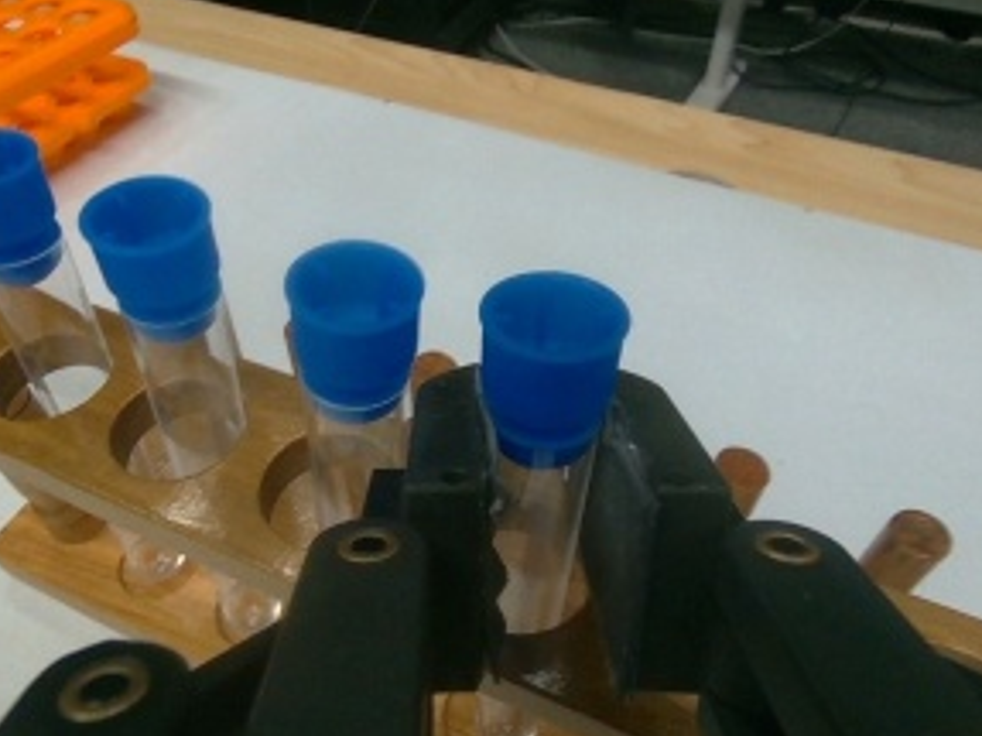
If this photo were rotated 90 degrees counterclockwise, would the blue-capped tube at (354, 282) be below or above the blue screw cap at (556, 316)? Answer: Below
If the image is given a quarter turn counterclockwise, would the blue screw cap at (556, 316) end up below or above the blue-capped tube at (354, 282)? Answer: Above
